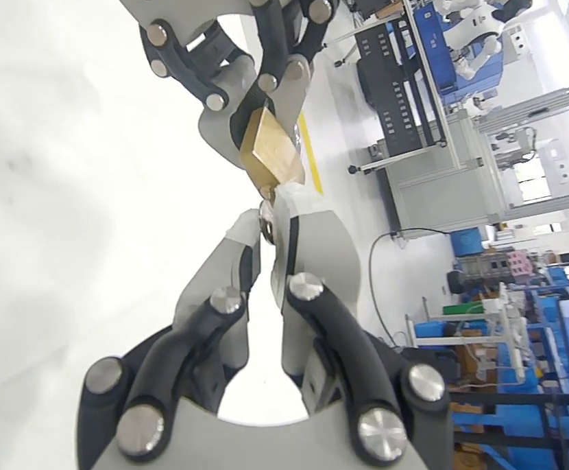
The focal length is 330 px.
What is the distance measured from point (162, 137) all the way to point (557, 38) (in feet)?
24.75

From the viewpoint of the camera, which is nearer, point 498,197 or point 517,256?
point 498,197

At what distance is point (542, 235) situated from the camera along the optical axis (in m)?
5.62

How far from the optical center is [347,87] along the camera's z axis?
328.4 centimetres

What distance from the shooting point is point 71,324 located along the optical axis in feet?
0.78

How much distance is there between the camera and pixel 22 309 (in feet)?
0.69

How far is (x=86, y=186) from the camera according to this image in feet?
0.85

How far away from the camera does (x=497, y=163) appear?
286.6 cm

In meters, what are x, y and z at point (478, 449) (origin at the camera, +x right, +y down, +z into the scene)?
(1.348, 1.483, 2.405)

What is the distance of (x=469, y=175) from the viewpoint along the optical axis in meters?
2.90

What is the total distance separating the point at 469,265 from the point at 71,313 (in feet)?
20.03

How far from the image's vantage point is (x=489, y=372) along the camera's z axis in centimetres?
263.3

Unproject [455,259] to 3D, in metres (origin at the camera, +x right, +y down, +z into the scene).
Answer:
(2.842, 0.398, 5.747)

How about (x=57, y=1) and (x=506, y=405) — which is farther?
(x=506, y=405)

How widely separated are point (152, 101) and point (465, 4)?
386.3 centimetres

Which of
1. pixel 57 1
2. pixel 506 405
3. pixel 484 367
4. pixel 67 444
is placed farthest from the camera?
pixel 484 367

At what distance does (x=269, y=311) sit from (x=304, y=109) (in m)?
2.14
